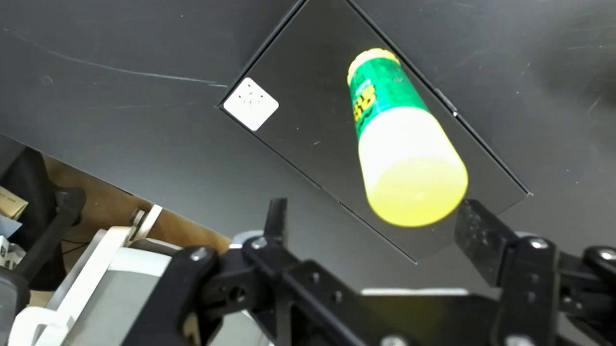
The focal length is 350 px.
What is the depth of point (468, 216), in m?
0.152
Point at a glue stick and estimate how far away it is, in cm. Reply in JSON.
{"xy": [402, 139], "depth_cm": 11.1}
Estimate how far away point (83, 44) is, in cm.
27.8
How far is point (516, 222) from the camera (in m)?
0.355
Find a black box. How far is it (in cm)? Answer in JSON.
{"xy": [317, 129], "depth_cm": 22.4}
